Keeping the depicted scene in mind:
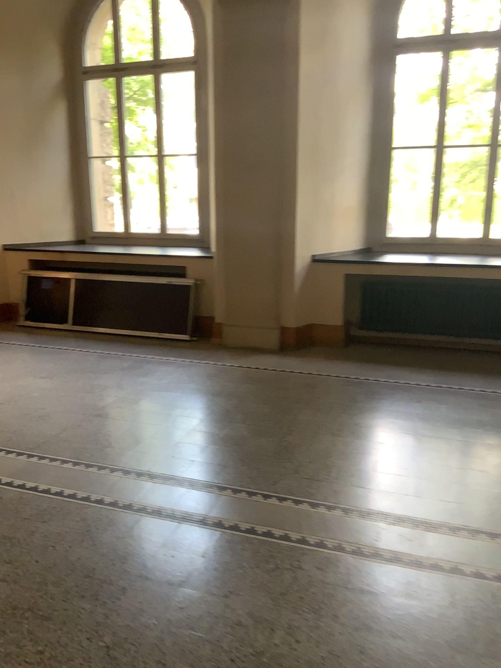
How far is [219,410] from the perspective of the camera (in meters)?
4.01

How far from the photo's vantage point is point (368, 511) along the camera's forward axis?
106 inches

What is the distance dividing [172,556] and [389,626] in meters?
0.91

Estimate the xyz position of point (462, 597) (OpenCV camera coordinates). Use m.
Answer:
(0.80, 1.02, 2.11)

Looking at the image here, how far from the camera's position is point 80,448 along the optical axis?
3355 millimetres

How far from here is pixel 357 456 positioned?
3.27 meters

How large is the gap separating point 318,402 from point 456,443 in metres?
1.07

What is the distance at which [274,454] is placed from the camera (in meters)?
3.31

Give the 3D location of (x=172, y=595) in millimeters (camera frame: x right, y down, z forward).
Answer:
(-293, 1019, 2119)

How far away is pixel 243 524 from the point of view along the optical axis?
2582mm

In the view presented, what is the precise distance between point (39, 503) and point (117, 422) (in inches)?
40.9

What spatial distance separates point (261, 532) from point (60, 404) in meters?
2.13

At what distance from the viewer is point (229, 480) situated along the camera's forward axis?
3000 mm

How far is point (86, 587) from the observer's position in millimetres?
2154

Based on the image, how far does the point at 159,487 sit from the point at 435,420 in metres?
1.96

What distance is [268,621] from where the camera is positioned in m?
2.00

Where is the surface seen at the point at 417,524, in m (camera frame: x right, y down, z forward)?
(0.78, 0.92, 2.58)

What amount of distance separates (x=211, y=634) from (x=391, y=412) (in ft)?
7.70
